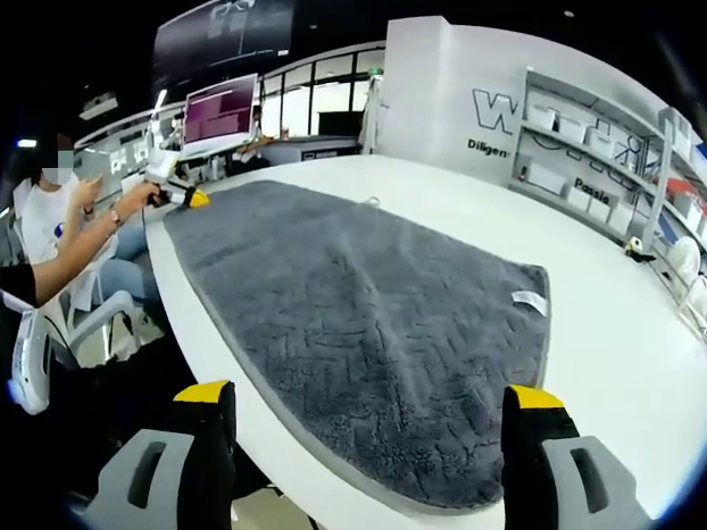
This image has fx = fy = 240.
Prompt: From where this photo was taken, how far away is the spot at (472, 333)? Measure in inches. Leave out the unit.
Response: 7.9

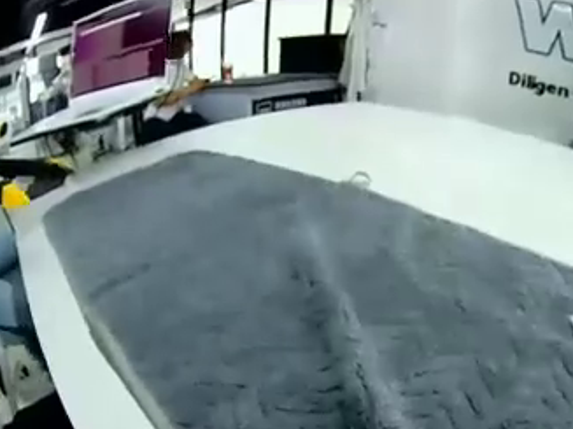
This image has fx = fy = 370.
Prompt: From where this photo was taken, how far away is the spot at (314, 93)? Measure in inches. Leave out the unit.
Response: 110.9

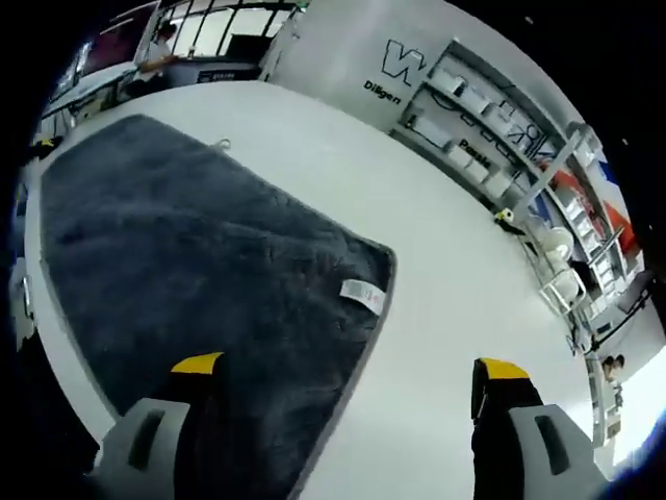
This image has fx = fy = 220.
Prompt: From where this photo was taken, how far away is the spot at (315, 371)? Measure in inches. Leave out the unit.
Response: 6.3

